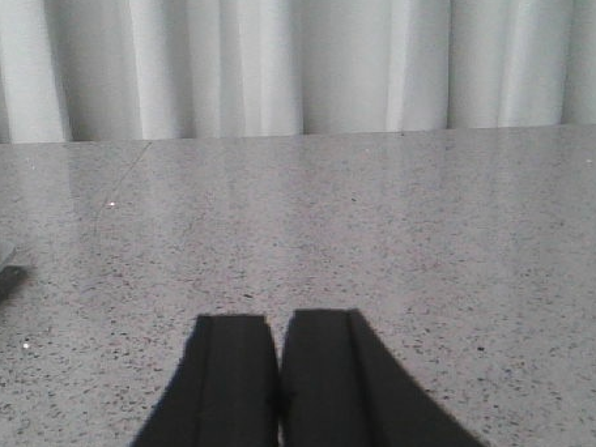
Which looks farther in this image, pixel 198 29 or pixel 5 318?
pixel 198 29

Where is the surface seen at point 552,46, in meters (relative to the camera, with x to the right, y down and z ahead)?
(0.270, -0.189, 0.696)

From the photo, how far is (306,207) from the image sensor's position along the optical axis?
496 mm

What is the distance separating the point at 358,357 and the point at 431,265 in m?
0.316

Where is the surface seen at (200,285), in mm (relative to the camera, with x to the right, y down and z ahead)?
(-58, 37, 381)

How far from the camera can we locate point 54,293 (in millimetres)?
374

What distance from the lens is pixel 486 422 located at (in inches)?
10.63

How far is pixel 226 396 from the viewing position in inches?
3.32

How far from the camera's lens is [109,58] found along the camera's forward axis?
70.7cm

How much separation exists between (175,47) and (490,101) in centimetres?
35.3

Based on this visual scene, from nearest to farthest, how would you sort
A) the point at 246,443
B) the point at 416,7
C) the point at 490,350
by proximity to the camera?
the point at 246,443 → the point at 490,350 → the point at 416,7

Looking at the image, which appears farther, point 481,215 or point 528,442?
point 481,215

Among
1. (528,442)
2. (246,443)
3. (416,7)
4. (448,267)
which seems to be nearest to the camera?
(246,443)

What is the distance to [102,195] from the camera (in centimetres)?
52.9

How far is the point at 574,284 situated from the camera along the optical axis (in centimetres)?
37.8

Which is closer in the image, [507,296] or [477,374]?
[477,374]

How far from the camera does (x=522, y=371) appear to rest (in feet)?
0.991

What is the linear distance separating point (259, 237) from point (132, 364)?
0.157 m

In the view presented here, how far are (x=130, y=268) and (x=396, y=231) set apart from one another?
0.596 feet

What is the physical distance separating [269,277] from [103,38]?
1.443 feet

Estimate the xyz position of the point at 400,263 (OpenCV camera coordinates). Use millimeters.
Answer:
(63, 24, 405)

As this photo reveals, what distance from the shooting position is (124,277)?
1.281 feet

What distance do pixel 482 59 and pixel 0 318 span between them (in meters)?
0.564
